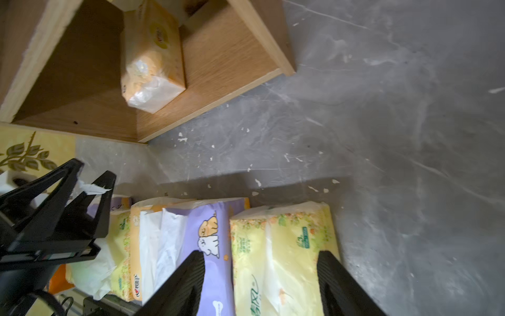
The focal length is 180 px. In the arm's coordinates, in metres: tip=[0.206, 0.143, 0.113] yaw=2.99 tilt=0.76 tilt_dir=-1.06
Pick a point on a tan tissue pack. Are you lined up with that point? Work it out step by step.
Tan tissue pack: pixel (153, 83)
Going straight down, the gripper lands at: (295, 232)
Offset right in the picture ≈ -0.193 m
Offset up in the picture ≈ 0.162 m
Picture right, in the arm's axes = (cos(yaw), sin(yaw)) = (cos(2.99), sin(2.99)) = (-0.989, 0.151)
Picture up, in the arm's axes = (-sin(yaw), cos(yaw)) = (-0.151, -0.989)
Move = offset right · picture right + offset up · picture up = -0.193 · (-0.989, 0.151) + 0.162 · (-0.151, -0.989) = (0.166, -0.189) m
New position = tip + move = (0.206, 0.143) + (0.166, -0.189) = (0.372, -0.046) m
Length of the move = √(0.166² + (-0.189)²) = 0.252 m
Lined up (within 0.02 m)? 0.252 ≥ 0.02, so no
